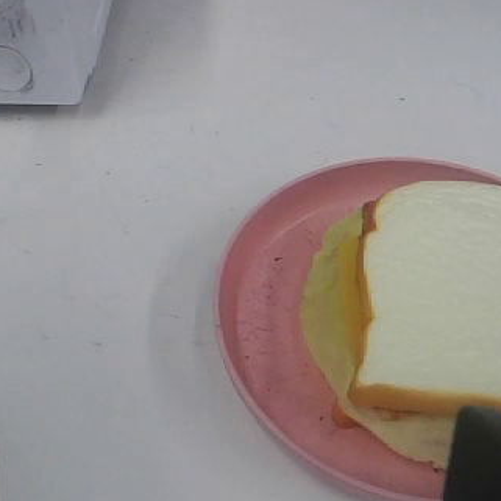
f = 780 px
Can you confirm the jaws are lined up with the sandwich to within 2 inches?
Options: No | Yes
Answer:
No
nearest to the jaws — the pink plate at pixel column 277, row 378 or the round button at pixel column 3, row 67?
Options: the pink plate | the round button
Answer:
the pink plate
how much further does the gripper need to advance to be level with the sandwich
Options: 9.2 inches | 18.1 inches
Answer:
9.2 inches
